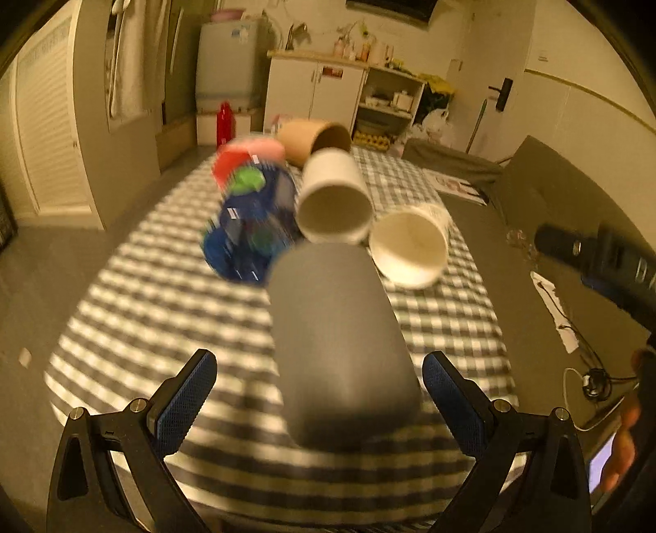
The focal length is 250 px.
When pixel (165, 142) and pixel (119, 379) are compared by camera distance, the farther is pixel (165, 142).
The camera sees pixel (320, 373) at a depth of 9.8 cm.
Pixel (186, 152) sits 157.5 cm from the camera.
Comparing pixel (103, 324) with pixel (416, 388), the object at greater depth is pixel (103, 324).
